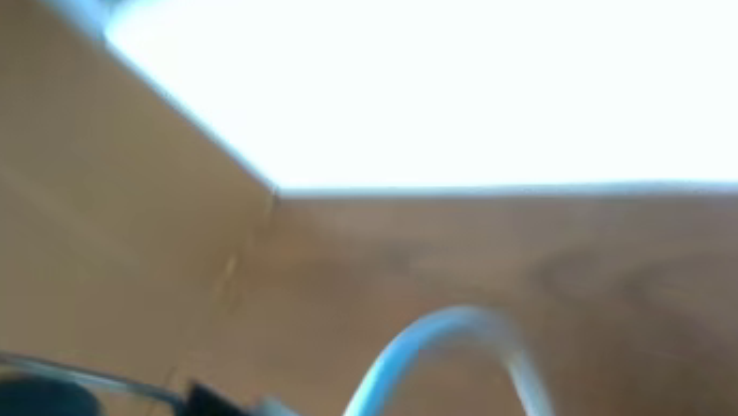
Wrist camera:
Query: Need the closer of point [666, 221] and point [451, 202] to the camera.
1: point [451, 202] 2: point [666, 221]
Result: 2
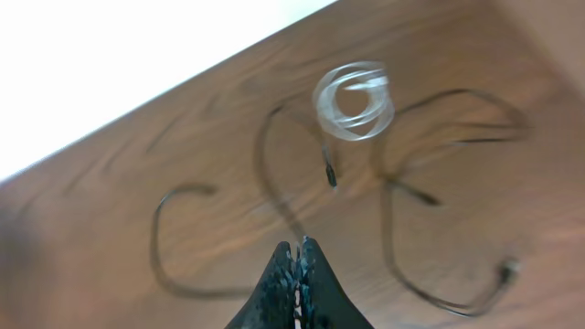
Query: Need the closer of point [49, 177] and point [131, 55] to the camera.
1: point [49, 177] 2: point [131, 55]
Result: 2
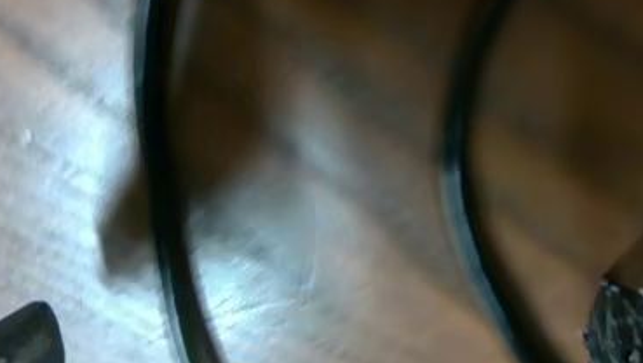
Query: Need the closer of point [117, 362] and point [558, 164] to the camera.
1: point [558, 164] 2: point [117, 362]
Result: 1
